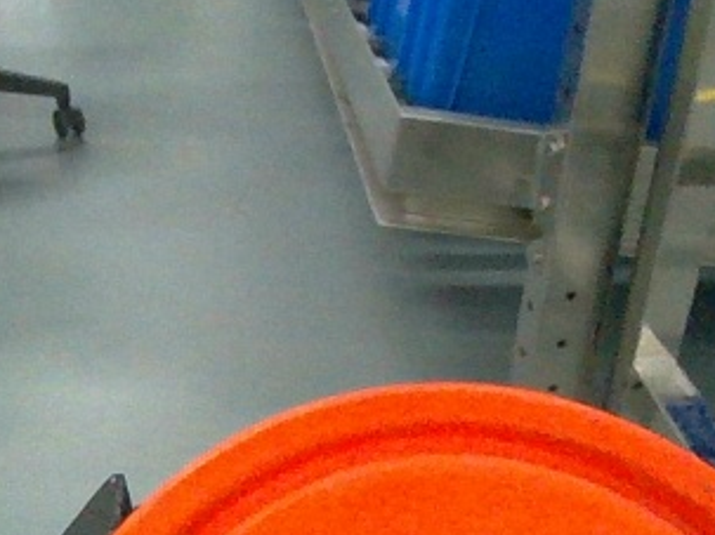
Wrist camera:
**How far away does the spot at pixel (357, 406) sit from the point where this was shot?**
Roughly 7.4 centimetres

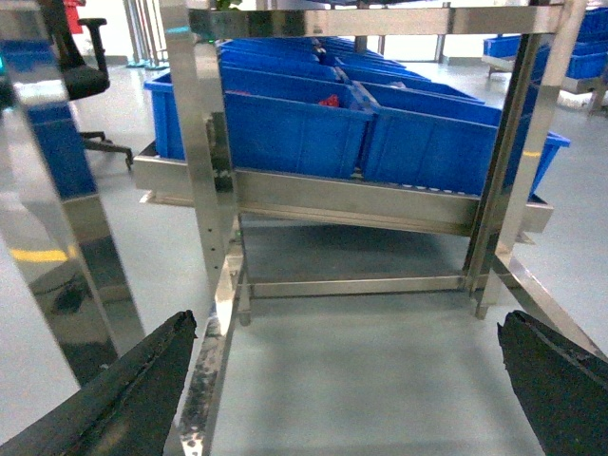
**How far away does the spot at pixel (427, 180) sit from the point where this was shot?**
Roughly 92.4 centimetres

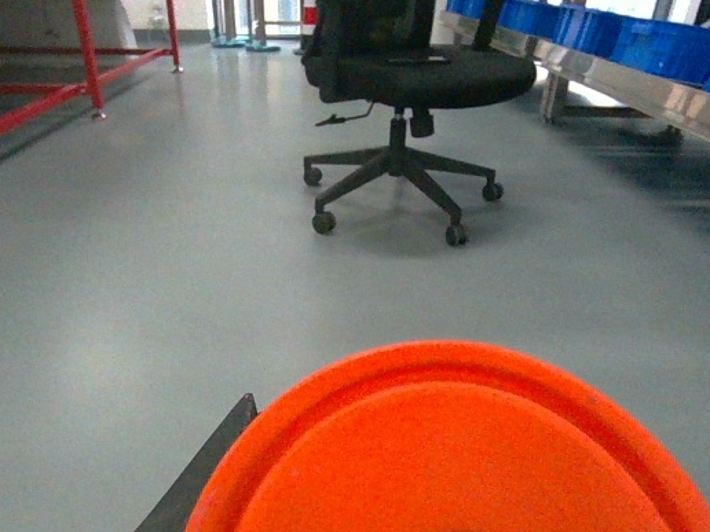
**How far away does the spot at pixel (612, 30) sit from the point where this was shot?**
Roughly 203.8 centimetres

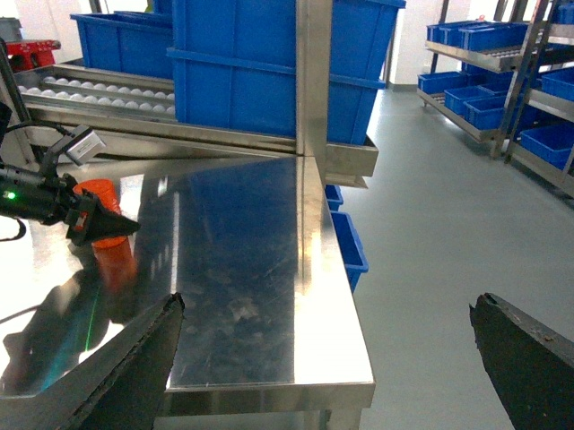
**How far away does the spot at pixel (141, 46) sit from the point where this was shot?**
Roughly 116.0 centimetres

